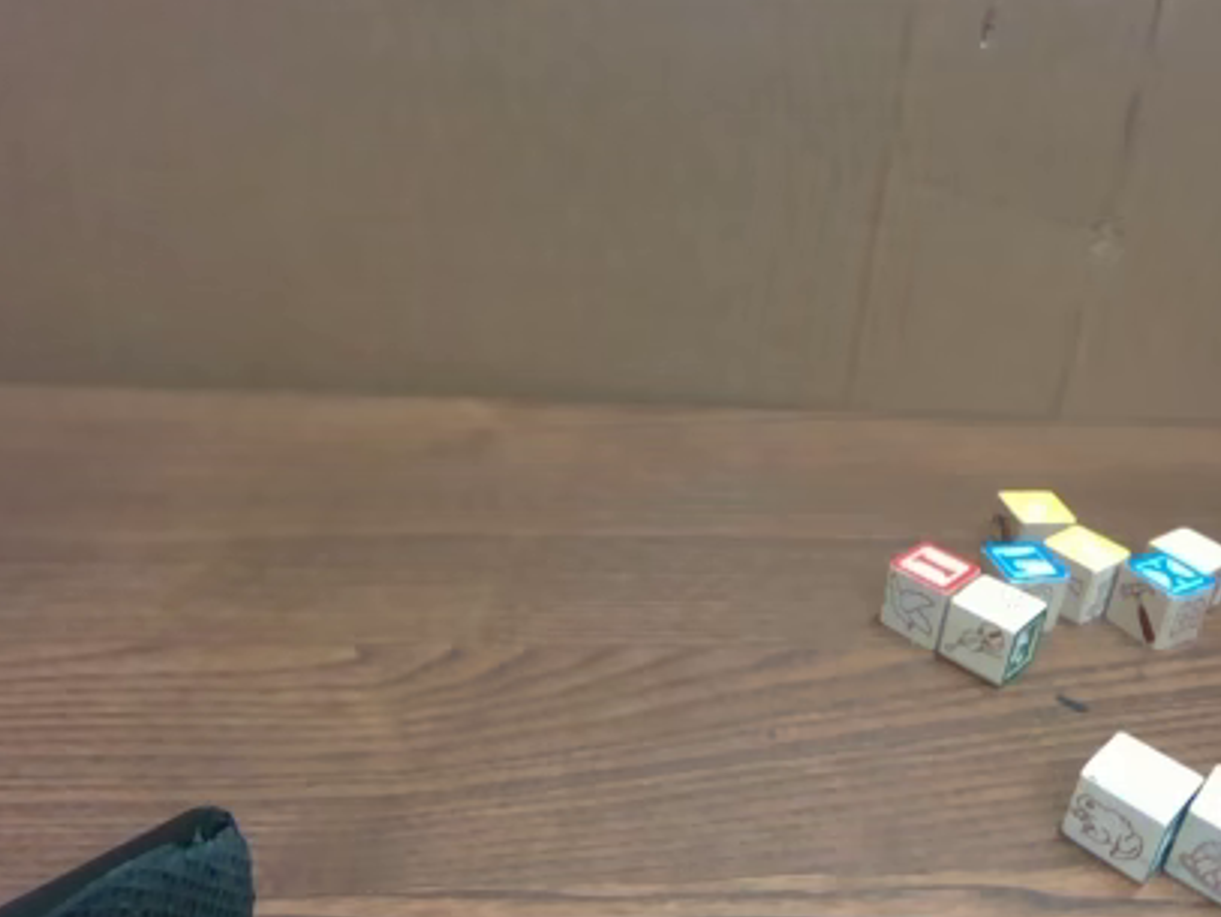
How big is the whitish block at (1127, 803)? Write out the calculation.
Physical span ≈ 3.8 cm
Edge pixels: (1101, 855), (1154, 753)
Span in the image = √((1154 − 1101)² + (855 − 753)²) = 115 px
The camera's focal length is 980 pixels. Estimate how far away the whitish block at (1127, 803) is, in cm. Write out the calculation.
Depth = focal length × physical span ÷ span in the image = 980 × 3.8 ÷ 115 = 32.4 cm
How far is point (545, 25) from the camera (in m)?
0.518
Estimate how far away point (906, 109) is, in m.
0.555
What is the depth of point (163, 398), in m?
0.569
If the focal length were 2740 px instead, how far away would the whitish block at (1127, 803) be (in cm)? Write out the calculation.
Depth = focal length × physical span ÷ span in the image = 2740 × 3.8 ÷ 115 = 90.5 cm
